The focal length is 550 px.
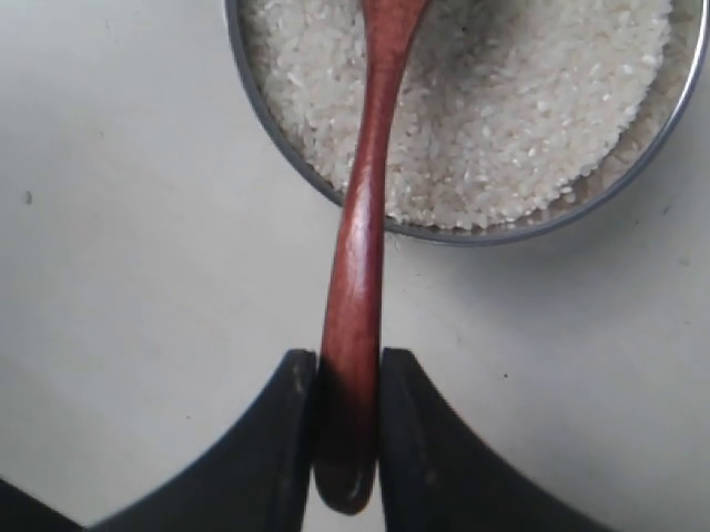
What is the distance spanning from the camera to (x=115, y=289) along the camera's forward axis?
217 mm

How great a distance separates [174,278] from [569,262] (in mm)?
164

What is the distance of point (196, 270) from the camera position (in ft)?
0.719

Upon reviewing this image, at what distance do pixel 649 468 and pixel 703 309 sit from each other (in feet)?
0.248

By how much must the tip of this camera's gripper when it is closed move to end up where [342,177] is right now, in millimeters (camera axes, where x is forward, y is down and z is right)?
(43, -52, -3)

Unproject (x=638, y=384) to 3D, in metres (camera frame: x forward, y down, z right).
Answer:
(0.244, 0.062, 0.126)

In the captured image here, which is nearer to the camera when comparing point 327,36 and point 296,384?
point 296,384

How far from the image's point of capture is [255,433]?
82 millimetres

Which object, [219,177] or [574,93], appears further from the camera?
[219,177]

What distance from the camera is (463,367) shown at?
0.235 m

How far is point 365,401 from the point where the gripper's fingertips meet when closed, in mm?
13

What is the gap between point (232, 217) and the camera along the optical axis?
21.8 centimetres

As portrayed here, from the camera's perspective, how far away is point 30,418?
0.220 m

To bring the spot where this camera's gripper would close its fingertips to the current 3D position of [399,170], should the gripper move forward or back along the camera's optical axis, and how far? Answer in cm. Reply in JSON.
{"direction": "forward", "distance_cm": 4.3}

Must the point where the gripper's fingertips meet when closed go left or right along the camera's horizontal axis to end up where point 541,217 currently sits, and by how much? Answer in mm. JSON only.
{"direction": "right", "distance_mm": 59}

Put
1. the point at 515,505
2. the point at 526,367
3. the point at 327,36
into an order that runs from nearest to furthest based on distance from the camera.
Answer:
the point at 515,505 < the point at 327,36 < the point at 526,367

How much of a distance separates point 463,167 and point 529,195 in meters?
0.024

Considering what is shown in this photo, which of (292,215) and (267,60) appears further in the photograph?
(292,215)

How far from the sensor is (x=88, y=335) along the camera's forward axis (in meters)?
0.218

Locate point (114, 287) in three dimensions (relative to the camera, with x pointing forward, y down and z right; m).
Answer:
(0.217, 0.017, -0.094)

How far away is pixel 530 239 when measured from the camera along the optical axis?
0.231 meters

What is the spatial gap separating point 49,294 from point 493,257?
17.8 centimetres

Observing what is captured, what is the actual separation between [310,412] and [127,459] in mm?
166

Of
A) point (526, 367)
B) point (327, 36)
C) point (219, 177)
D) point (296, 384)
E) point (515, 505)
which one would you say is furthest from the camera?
point (526, 367)

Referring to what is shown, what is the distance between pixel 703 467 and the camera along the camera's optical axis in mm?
252

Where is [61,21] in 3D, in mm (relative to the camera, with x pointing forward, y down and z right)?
(203, -82, -107)

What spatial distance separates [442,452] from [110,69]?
191mm
